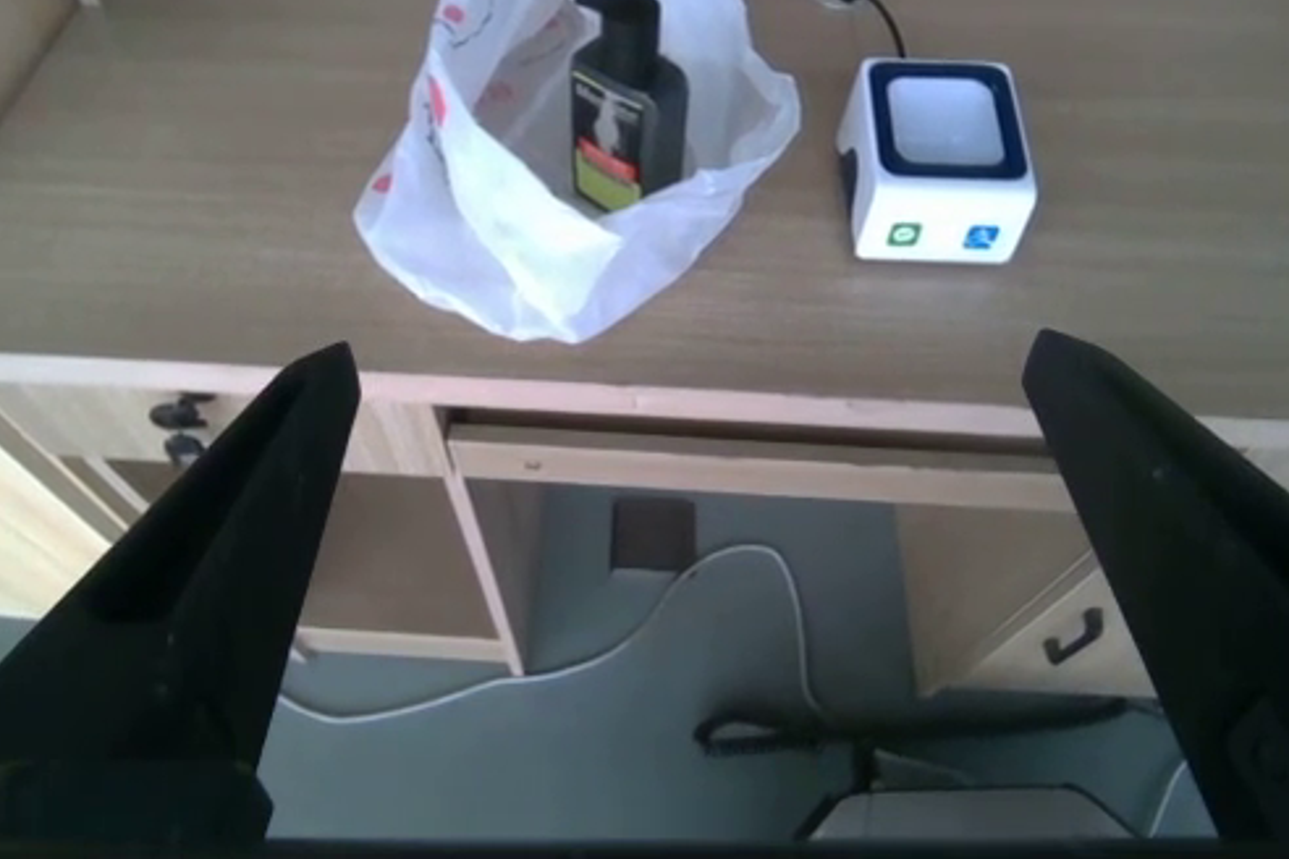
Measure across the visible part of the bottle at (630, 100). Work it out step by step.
True size ~ 6.3 cm
Endpoints: (572, 100), (687, 100)
Size in pixels = 687 - 572 = 115 px
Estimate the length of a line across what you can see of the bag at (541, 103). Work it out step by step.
True size ~ 17.2 cm
Endpoints: (425, 58), (750, 184)
Size in pixels = sqrt((750 - 425)**2 + (184 - 58)**2) = 349 px
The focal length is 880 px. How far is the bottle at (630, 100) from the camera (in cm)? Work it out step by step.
Distance = focal length * true size / size in pixels = 880 * 6.3 / 115 = 48.2 cm
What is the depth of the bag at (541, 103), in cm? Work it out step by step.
Distance = focal length * true size / size in pixels = 880 * 17.2 / 349 = 43.4 cm
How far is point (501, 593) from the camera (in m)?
0.83
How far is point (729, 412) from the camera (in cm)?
46.8
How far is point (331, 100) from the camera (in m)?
0.59
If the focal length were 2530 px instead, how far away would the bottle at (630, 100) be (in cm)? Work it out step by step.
Distance = focal length * true size / size in pixels = 2530 * 6.3 / 115 = 138.6 cm
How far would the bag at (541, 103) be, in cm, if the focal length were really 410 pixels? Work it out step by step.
Distance = focal length * true size / size in pixels = 410 * 17.2 / 349 = 20.2 cm
